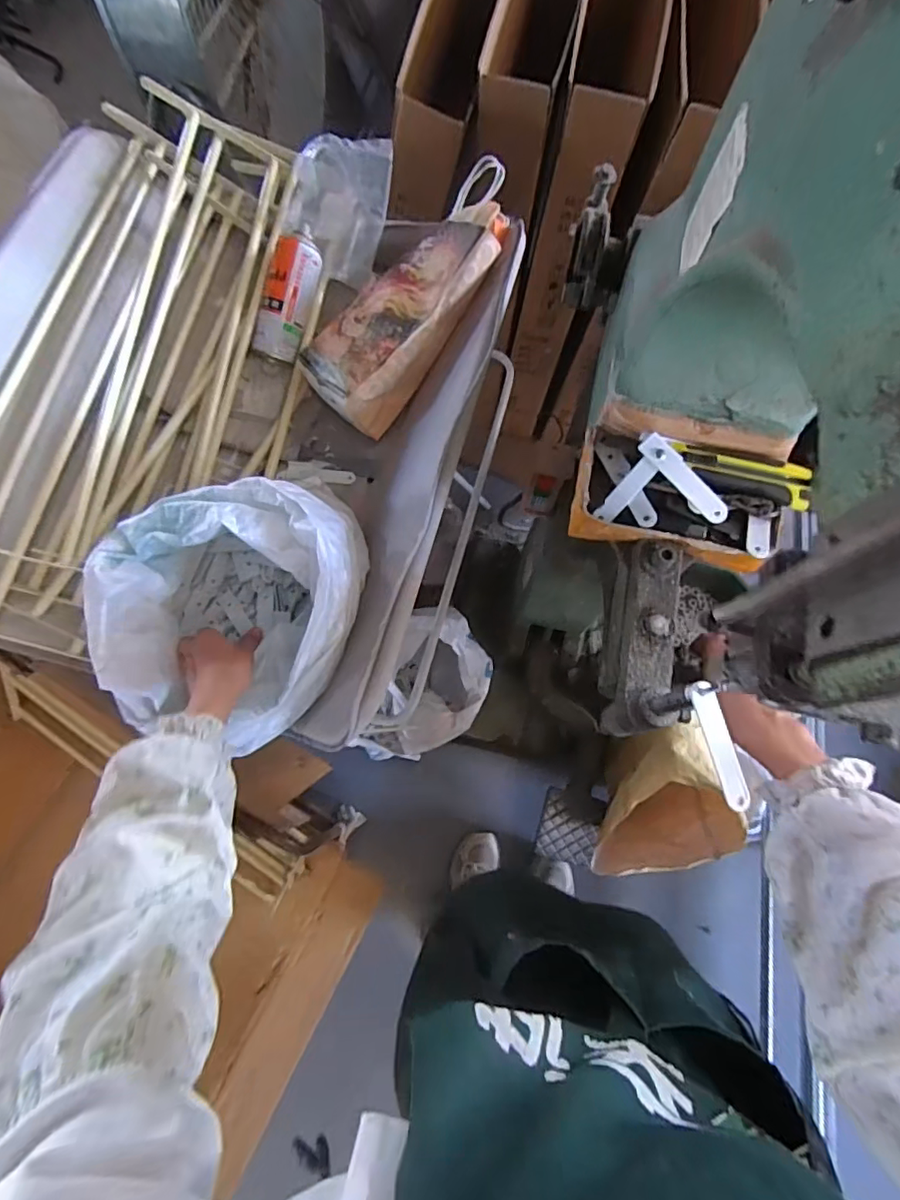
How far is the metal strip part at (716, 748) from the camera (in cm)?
36.9
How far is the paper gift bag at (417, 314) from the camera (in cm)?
71.9
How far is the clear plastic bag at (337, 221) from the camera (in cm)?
79.1
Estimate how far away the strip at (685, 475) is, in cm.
49.0
